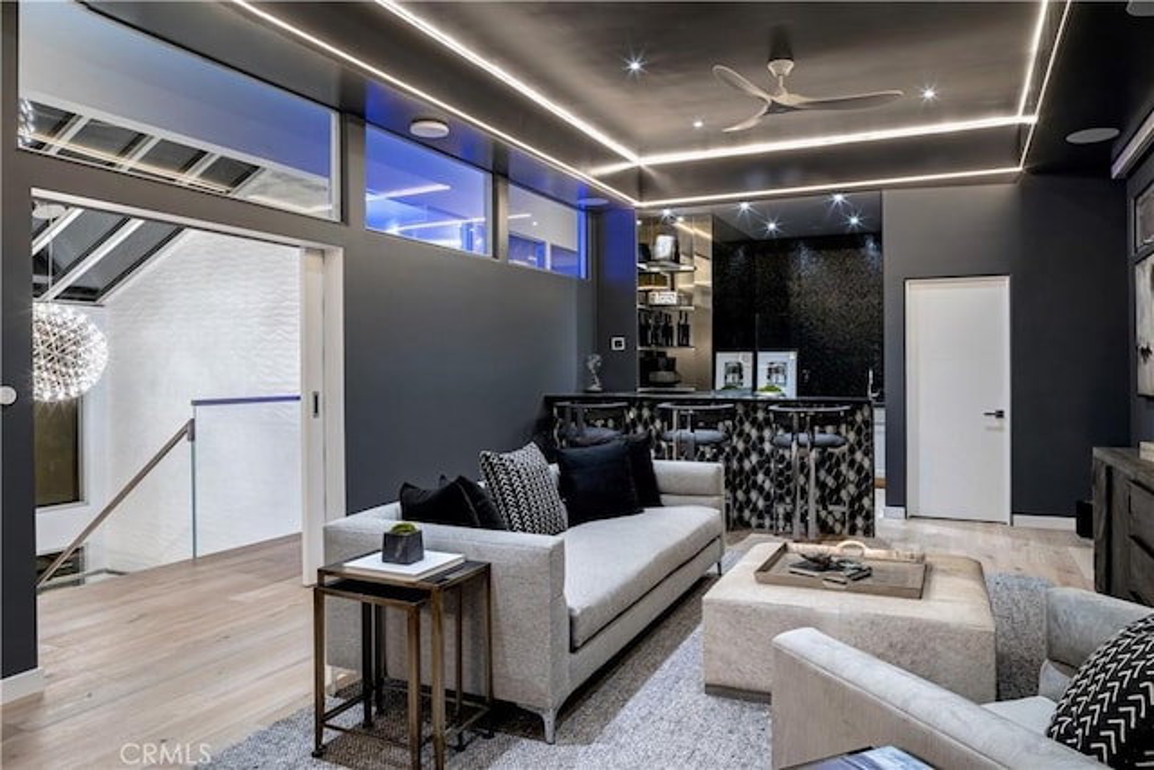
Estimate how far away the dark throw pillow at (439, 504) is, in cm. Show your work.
Edge pixels: (398, 499), (474, 506)
Physical size ~ 29.5 cm
Apparent size = sqrt((474 - 398)**2 + (506 - 499)**2) = 76 px
Focal length ~ 750 px
Distance = focal length * physical size / apparent size = 750 * 29.5 / 76 = 291.1 cm
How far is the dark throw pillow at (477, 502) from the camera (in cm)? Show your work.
Edge pixels: (440, 479), (507, 528)
Physical size ~ 32.8 cm
Apparent size = sqrt((507 - 440)**2 + (528 - 479)**2) = 83 px
Distance = focal length * physical size / apparent size = 750 * 32.8 / 83 = 296.4 cm
